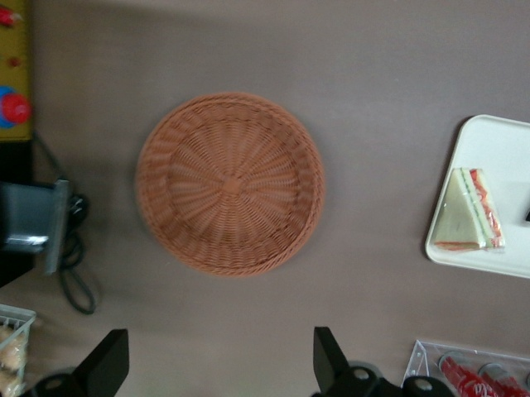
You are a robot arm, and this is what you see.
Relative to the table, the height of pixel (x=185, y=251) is 39 mm.
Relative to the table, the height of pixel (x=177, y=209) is 16 mm.
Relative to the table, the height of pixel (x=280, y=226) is 16 mm.
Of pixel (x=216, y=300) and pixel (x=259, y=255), pixel (x=259, y=255) is higher.
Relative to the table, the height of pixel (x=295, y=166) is 16 mm.
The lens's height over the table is 556 mm.
